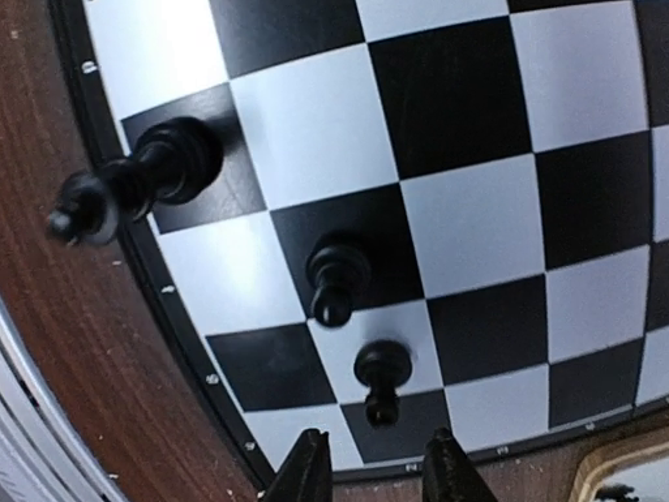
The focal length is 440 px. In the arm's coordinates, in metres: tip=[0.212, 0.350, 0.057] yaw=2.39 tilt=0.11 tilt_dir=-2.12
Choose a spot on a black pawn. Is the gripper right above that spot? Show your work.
Black pawn: pixel (384, 360)
Going straight down, the gripper lands at: (376, 426)
Offset right in the image ≈ 0.002 m
Offset up in the image ≈ 0.010 m
Image right, in the arm's axes = (cos(yaw), sin(yaw)) = (cos(2.39), sin(2.39)) = (-0.731, 0.683)
Image up, in the arm's axes = (-sin(yaw), cos(yaw)) = (-0.683, -0.731)
Move = offset right × image right + offset up × image up = 0.002 × (-0.731, 0.683) + 0.010 × (-0.683, -0.731) = (-0.008, -0.006) m
Target = tip + move = (0.212, 0.350) + (-0.008, -0.006) = (0.204, 0.344) m
Distance to move = √((-0.008)² + (-0.006)²) = 0.010 m
Lined up (within 0.02 m)? 0.010 < 0.02, so yes
